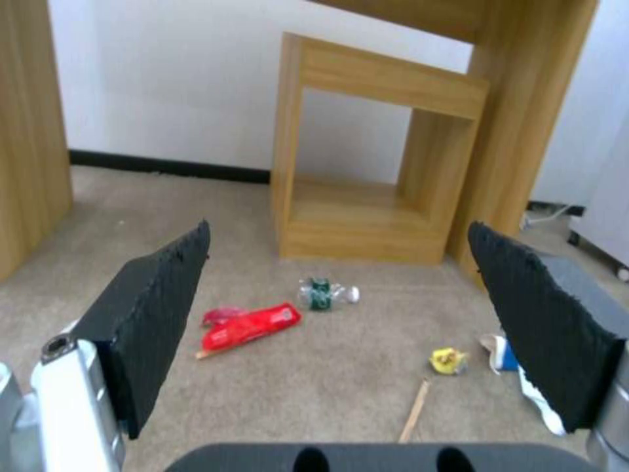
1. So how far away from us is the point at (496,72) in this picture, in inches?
39.5 inches
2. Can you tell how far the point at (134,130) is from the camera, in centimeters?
120.3 centimeters
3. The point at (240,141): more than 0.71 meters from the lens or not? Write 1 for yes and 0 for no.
1
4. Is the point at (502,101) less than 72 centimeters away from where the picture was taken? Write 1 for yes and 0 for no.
0
